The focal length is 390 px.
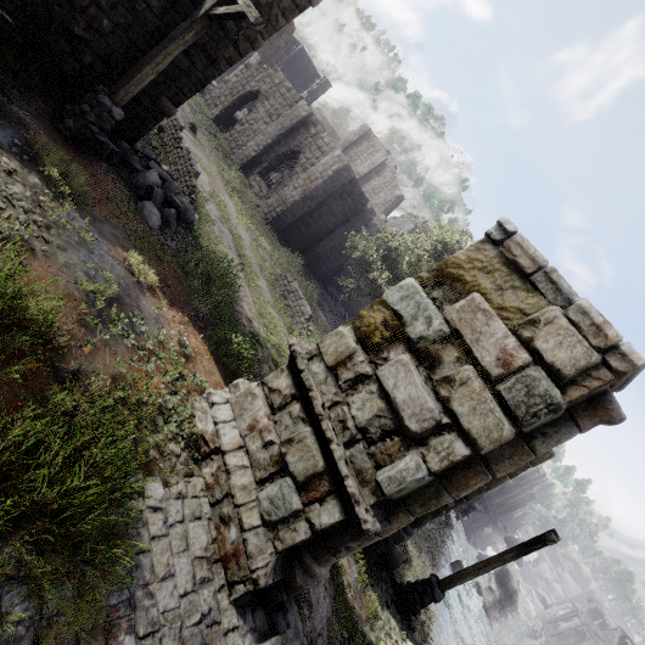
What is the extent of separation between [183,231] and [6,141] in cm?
494

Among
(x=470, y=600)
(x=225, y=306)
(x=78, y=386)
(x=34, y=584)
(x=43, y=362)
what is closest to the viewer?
(x=34, y=584)

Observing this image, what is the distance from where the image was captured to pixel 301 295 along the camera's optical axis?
51.4 feet

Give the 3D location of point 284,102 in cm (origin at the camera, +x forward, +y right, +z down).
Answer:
(2479, -251, -1439)

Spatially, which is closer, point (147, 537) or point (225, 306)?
point (147, 537)

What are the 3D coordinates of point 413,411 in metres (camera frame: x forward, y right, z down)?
(5.39, 1.23, 1.21)

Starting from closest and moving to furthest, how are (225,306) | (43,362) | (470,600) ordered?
(43,362) < (225,306) < (470,600)

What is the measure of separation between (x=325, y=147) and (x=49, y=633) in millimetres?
23217

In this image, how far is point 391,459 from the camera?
539 centimetres

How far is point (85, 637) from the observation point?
3.70m

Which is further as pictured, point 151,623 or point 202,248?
point 202,248

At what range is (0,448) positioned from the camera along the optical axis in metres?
3.61

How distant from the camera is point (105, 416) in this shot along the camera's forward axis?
5.00 metres

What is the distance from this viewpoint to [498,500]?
80.4 metres

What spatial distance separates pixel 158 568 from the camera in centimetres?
486

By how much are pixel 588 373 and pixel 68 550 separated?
602cm

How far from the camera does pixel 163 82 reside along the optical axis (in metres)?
9.60

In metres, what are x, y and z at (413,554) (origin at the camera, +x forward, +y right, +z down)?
(16.16, 3.64, 9.28)

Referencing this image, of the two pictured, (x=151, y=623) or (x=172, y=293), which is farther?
(x=172, y=293)

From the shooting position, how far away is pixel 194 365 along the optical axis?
298 inches

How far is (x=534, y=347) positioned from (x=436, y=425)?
5.25 feet

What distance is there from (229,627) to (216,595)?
1.34ft

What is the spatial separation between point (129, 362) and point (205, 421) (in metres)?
1.64
